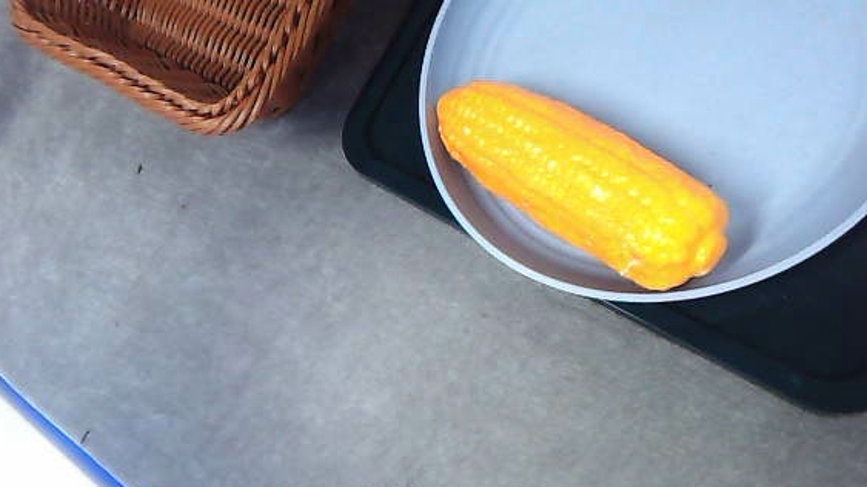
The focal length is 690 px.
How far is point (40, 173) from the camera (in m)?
0.452
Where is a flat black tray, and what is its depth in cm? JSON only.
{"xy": [806, 336], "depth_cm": 26.8}
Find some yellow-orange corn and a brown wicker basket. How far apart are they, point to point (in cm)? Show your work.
Yellow-orange corn: pixel (584, 182), depth ≈ 26.7 cm
Brown wicker basket: pixel (182, 30), depth ≈ 41.1 cm
Gap in the image plane ≈ 23.2 cm
Depth gap = 41.1 - 26.7 = 14.4 cm
Straight-line distance = √(gap in the image plane² + depth gap²) = √(23.2² + 14.4²) = 27.3 cm
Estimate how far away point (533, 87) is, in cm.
32.8
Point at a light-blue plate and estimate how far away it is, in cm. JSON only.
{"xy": [746, 68], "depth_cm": 29.1}
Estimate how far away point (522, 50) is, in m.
0.333
